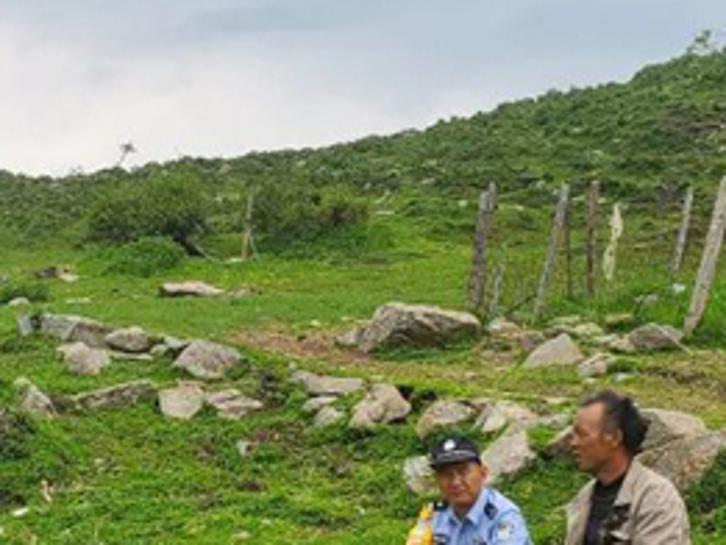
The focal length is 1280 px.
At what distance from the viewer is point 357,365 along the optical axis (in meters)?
17.6

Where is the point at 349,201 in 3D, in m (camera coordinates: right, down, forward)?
(-0.31, -1.84, 33.97)

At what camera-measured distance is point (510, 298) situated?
22866mm

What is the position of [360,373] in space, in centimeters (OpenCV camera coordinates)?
(-2, 133, 1678)

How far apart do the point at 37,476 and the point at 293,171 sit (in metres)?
36.8

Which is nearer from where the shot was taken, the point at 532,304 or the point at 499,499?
the point at 499,499

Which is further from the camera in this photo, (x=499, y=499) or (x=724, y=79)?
(x=724, y=79)

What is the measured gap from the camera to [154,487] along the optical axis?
1323 centimetres

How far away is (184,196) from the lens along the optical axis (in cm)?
3352

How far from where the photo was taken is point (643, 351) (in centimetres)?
1694

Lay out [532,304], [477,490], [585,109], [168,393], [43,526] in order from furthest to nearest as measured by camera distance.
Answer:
1. [585,109]
2. [532,304]
3. [168,393]
4. [43,526]
5. [477,490]

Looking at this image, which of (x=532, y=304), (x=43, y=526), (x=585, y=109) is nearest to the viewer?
(x=43, y=526)

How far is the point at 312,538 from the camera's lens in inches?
449

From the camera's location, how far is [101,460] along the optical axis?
14.1m

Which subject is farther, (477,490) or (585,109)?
(585,109)

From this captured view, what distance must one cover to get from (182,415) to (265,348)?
13.0ft

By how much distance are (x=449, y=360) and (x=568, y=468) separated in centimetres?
622

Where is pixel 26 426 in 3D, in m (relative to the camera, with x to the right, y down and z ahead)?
(-3.64, 1.70, 14.38)

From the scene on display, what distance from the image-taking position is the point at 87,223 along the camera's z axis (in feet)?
116

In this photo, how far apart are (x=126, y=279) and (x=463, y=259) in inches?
307

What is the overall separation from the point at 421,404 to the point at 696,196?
24604 millimetres

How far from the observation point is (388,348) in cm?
1869

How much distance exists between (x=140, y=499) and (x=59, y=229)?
25.4m
